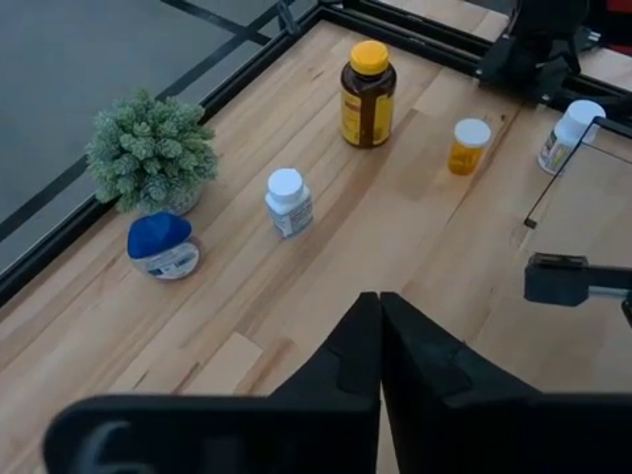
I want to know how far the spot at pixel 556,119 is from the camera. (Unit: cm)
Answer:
62.4
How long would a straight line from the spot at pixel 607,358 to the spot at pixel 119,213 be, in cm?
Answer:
57.2
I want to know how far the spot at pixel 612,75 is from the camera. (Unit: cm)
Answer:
66.2
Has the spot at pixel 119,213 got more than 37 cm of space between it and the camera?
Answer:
Yes
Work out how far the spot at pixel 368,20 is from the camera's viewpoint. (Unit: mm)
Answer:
750
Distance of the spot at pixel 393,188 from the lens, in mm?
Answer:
579
